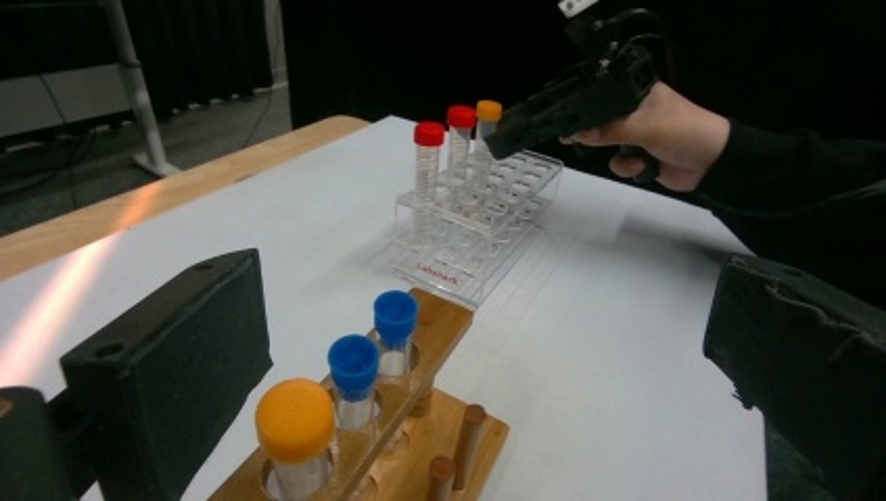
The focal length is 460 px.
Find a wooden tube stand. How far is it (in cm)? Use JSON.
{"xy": [395, 466], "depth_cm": 22.8}
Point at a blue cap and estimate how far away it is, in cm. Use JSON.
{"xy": [352, 349], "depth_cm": 15.0}
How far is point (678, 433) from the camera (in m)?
0.277
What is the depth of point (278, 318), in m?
0.324
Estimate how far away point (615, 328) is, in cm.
34.9
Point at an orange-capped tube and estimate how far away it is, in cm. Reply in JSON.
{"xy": [293, 412], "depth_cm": 12.4}
